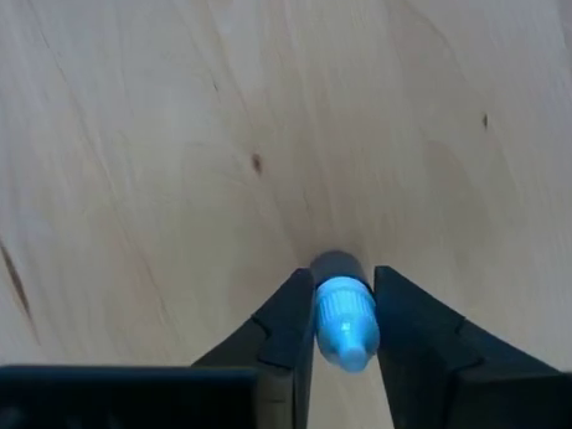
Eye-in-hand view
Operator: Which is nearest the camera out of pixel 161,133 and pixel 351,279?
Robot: pixel 351,279
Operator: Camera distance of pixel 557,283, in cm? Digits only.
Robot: 12.9
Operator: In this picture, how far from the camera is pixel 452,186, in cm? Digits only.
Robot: 12.2
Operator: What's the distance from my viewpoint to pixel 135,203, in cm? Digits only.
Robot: 12.3
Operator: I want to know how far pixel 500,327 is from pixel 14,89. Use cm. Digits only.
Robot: 16.8
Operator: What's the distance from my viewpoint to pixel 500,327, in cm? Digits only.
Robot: 13.2
